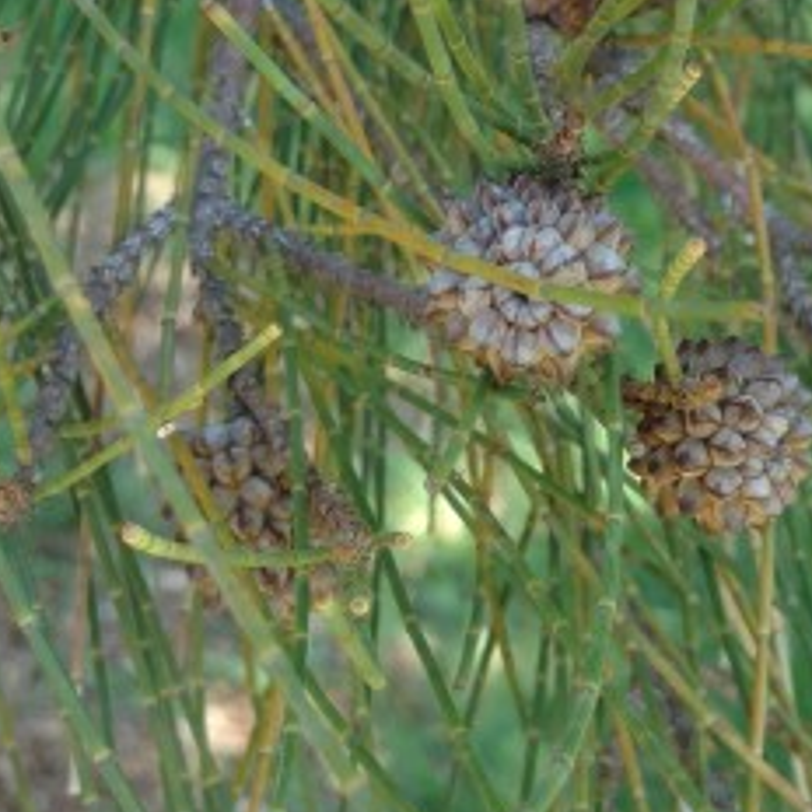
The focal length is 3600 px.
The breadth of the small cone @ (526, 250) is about 1.3 centimetres.
